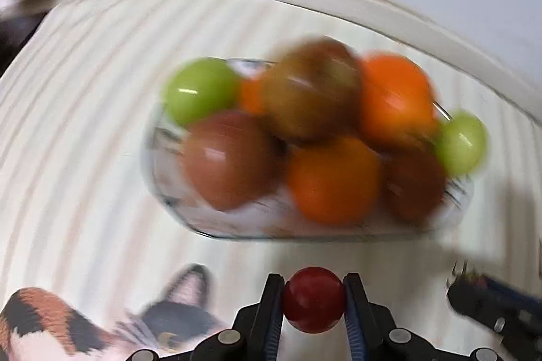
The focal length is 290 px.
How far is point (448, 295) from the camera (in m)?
0.150
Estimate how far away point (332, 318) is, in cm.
11.5
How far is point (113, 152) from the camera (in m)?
0.211
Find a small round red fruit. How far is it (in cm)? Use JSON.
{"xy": [312, 300], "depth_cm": 11.3}
